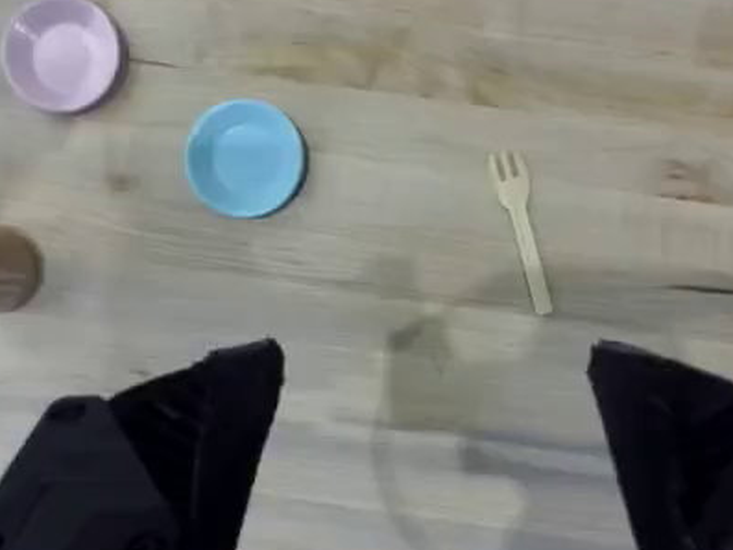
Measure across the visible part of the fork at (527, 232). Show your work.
Real size ≈ 11.0 cm
Edge pixels: (500, 150), (551, 302)
Apparent size = √((551 - 500)² + (302 - 150)²) = 160 px
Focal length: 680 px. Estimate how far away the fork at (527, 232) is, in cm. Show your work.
Depth = focal length · real size / apparent size = 680 · 11.0 / 160 = 46.8 cm
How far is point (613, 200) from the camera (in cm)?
46.2
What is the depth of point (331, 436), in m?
0.46
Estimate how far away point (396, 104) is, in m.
0.46
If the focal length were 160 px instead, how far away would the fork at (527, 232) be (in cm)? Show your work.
Depth = focal length · real size / apparent size = 160 · 11.0 / 160 = 11.0 cm
